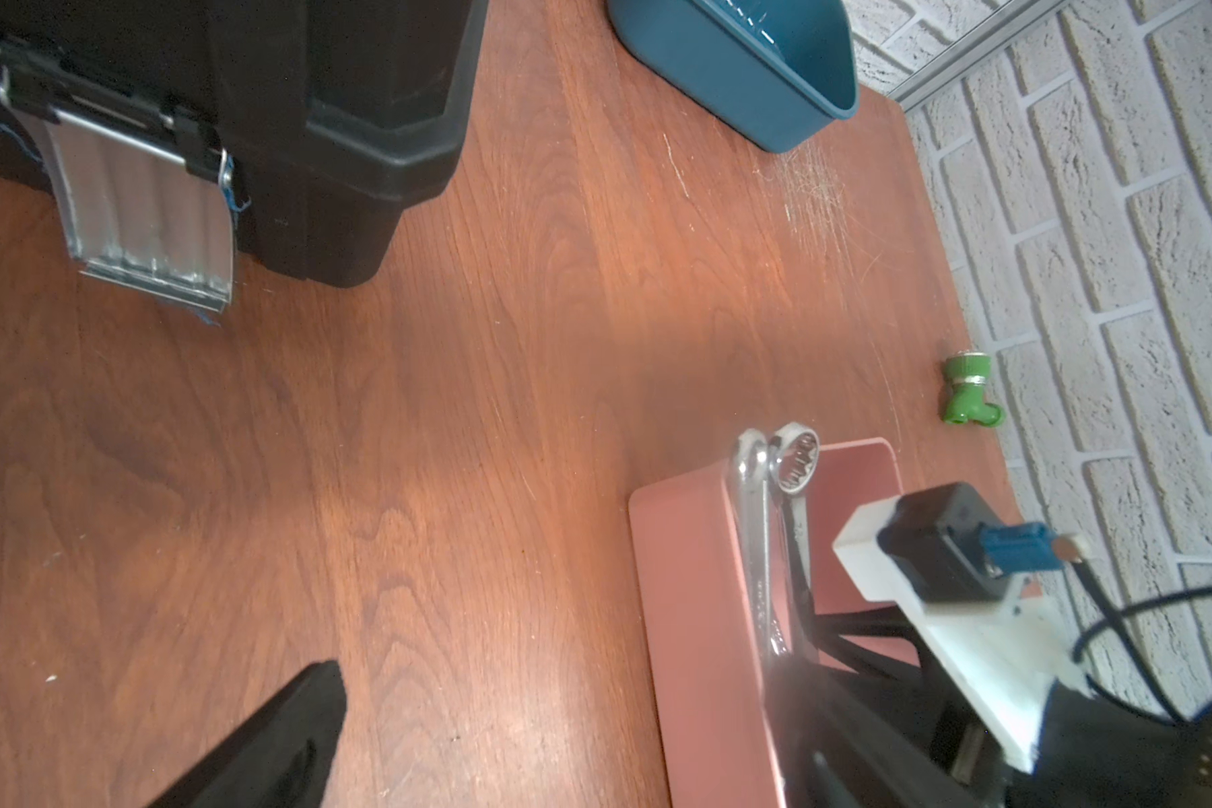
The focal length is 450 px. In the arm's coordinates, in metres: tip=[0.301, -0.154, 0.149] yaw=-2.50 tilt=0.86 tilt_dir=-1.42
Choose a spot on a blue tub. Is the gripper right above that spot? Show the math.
Blue tub: pixel (755, 57)
Spot straight below the gripper: (422, 596)
Offset right in the image ≈ 0.207 m
Offset up in the image ≈ 0.354 m
Image right, in the arm's axes = (cos(yaw), sin(yaw)) = (cos(-2.50), sin(-2.50)) = (-0.801, -0.598)
Image up, in the arm's axes = (-sin(yaw), cos(yaw)) = (0.598, -0.801)
Move = offset right × image right + offset up × image up = 0.207 × (-0.801, -0.598) + 0.354 × (0.598, -0.801) = (0.046, -0.407) m
New position = tip + move = (0.301, -0.154) + (0.046, -0.407) = (0.347, -0.561) m
Length of the move = √(0.046² + (-0.407)²) = 0.410 m
Lined up (within 0.02 m)? 0.410 ≥ 0.02, so no
